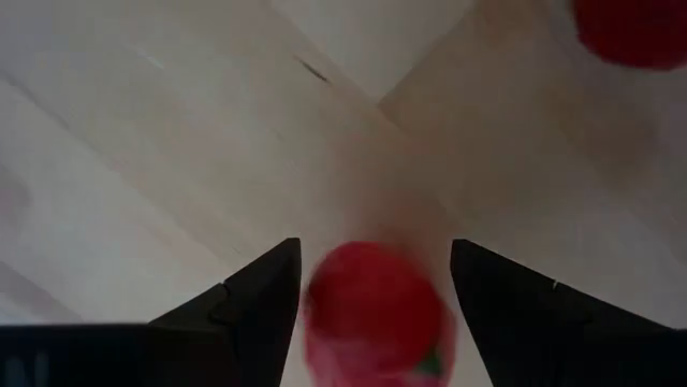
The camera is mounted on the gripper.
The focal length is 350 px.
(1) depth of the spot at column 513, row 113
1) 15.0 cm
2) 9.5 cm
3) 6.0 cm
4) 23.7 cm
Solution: 2)
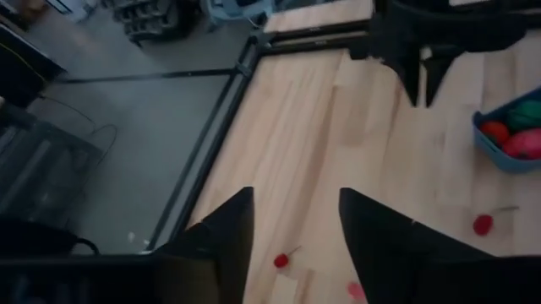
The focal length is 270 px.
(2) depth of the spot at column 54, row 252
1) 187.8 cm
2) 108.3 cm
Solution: 1)
